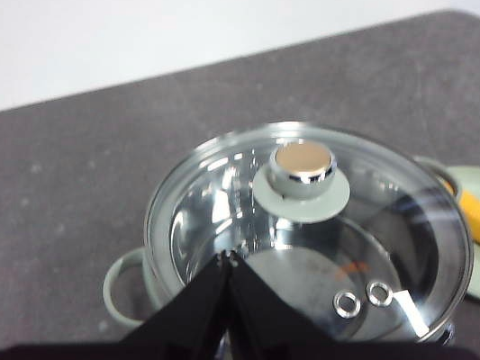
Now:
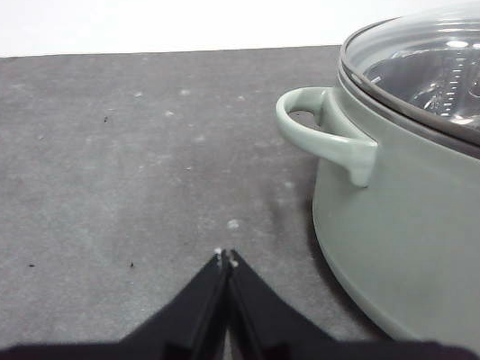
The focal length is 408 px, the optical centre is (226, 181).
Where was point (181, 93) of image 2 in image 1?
[32, 170]
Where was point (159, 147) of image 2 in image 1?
[23, 250]
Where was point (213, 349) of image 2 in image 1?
on the gripper
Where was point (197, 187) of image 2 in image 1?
[67, 292]
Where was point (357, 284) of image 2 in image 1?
out of view
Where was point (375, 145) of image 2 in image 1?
hidden
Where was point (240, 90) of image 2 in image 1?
[90, 154]
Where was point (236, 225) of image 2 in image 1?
[105, 326]
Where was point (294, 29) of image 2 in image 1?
[129, 64]
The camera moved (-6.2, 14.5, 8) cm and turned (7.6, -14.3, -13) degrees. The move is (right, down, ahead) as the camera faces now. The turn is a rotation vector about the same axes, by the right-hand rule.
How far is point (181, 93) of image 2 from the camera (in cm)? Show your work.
Match in image 1: (32, 170)
Lens distortion: small
With the camera's turn undone = (32, 170) rotated by (-7.6, 14.3, 13) degrees = (146, 194)
Shift in y = 194 - 93 = 101 px
Pixels from centre = 194 - 181 = 13 px
Depth = (focal length * move down - pixels from centre * move ahead) / shift = (408 * 14.5 - 13 * 8) / 101 = (5916 - 104) / 101 = 5812 / 101 = 57.5 cm
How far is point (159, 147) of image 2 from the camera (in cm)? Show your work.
Match in image 1: (23, 250)
Lens distortion: small
With the camera's turn undone = (23, 250) rotated by (-7.6, 14.3, 13) degrees = (119, 264)
Shift in y = 264 - 147 = 117 px
Pixels from centre = 264 - 181 = 83 px
Depth = (focal length * move down - pixels from centre * move ahead) / shift = (408 * 14.5 - 83 * 8) / 117 = (5916 - 664) / 117 = 5252 / 117 = 44.9 cm
